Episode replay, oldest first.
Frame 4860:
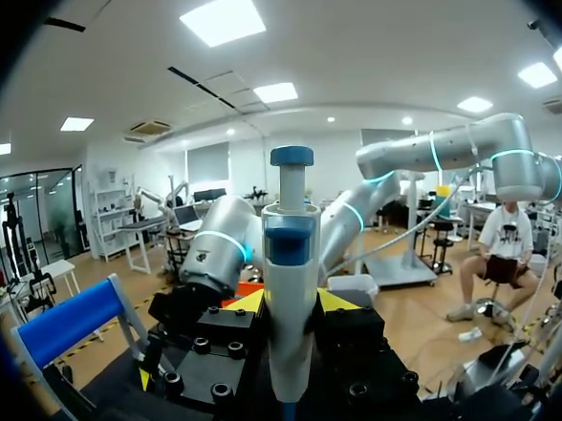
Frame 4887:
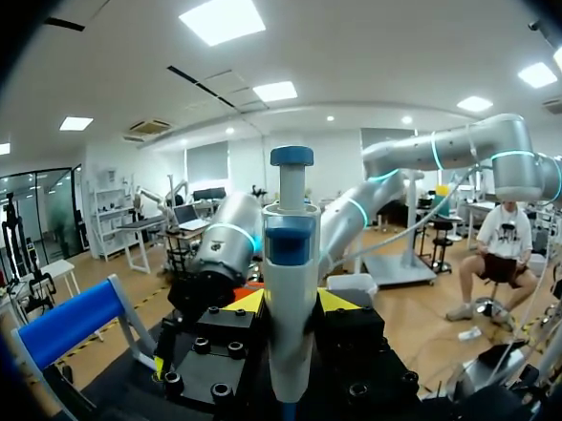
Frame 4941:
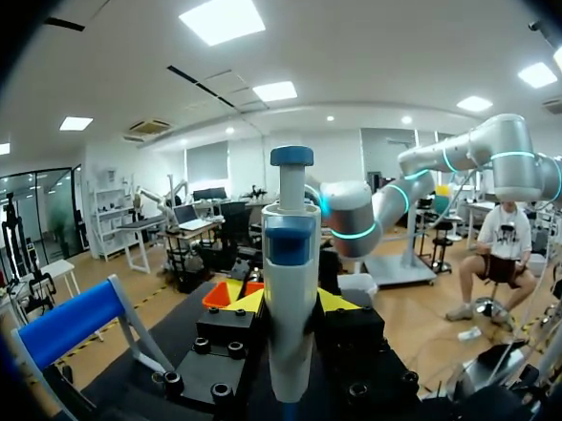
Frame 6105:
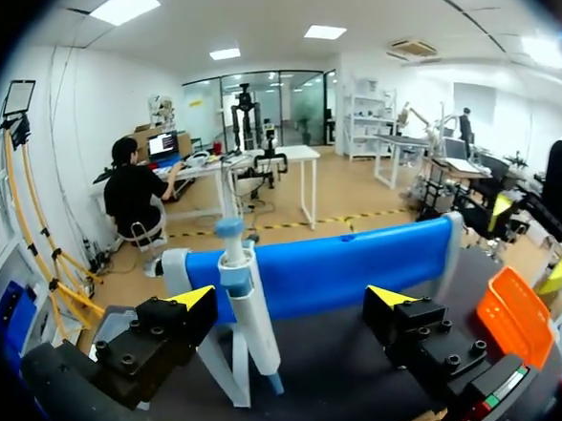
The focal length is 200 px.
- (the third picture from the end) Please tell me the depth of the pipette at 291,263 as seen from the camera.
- Maybe 0.3ft.
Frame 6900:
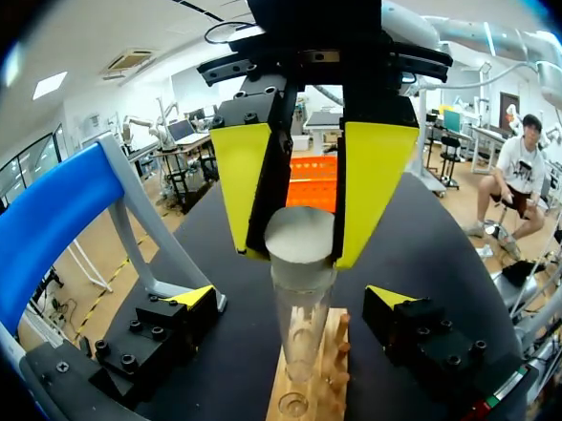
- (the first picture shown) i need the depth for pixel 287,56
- Roughly 6.0ft from the viewpoint.
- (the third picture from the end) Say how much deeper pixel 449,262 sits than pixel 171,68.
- I'd say 1.5ft.
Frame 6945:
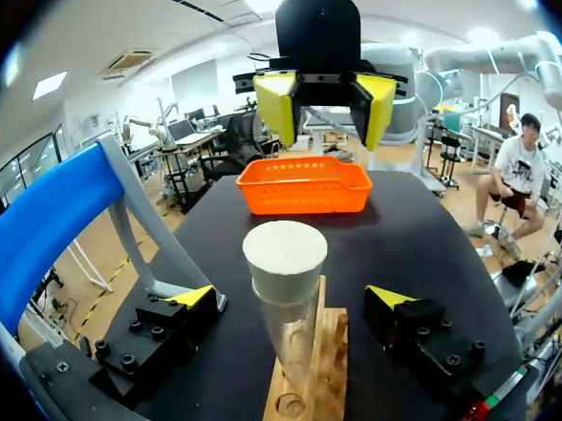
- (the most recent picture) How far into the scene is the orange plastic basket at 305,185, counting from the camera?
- Depth: 1.3ft.
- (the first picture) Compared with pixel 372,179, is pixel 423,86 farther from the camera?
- Yes
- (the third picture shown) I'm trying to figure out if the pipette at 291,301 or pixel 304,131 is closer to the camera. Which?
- Looks like the pipette at 291,301.
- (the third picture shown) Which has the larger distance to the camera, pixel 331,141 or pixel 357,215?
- That would be pixel 331,141.
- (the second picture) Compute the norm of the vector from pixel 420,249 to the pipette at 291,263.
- I'd say 11.5ft.
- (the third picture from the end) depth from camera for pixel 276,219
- It's 7.3ft away.
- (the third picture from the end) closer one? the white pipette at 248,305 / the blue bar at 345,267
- It looks like the white pipette is nearer.
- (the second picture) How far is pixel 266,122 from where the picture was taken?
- Somewhere near 13.9ft.
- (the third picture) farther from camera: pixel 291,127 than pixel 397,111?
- Yes
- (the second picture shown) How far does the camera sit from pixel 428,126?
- Depth: 12.6ft.
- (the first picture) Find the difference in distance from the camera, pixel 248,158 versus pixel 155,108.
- 9.8ft more distance.
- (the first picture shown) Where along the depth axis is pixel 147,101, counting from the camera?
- 7.3ft.
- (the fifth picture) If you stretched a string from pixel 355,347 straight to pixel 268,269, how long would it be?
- Around 0.6ft.
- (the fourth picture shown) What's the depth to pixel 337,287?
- I'd estimate 0.5ft.
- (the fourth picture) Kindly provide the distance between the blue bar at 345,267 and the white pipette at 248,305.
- About 0.3ft.
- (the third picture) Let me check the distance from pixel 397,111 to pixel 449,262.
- Just about 9.6ft.
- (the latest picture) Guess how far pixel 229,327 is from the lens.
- Its depth is about 0.8ft.
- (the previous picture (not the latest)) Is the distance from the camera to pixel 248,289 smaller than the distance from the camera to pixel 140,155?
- Yes
